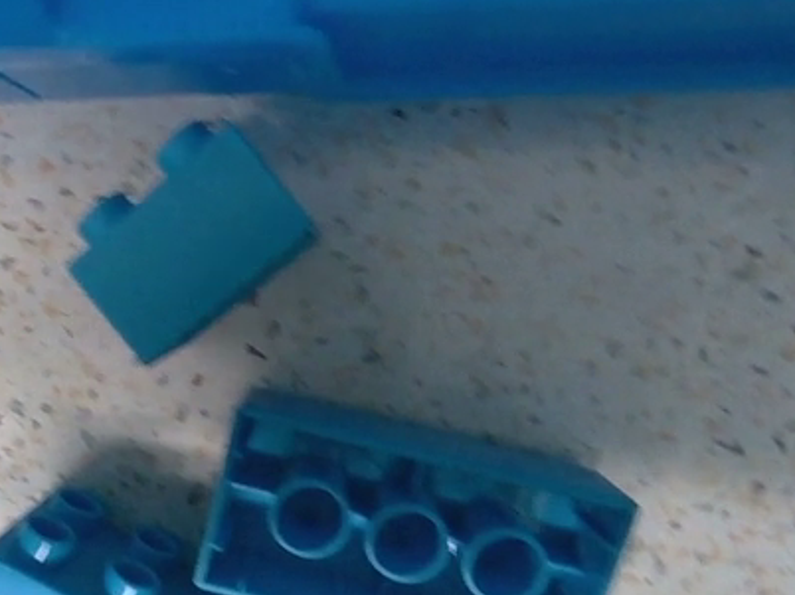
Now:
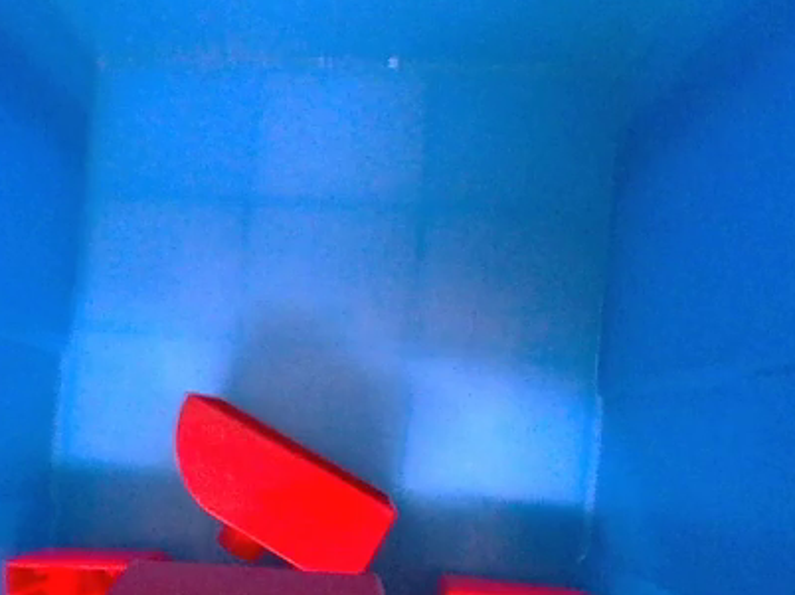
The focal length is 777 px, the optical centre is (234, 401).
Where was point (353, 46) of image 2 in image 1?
out of view
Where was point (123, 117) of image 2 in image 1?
out of view
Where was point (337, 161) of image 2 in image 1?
out of view
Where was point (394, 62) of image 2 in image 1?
out of view
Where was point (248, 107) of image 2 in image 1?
out of view
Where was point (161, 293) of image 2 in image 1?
out of view
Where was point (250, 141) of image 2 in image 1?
out of view
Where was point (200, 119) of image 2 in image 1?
out of view
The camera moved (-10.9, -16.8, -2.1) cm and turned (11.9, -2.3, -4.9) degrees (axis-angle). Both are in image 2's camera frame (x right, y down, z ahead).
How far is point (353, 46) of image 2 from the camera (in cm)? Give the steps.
In image 1: out of view, so can't triangulate
Estimated depth ~ 17.8 cm
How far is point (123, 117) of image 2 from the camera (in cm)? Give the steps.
In image 1: out of view, so can't triangulate
Estimated depth ~ 19.4 cm
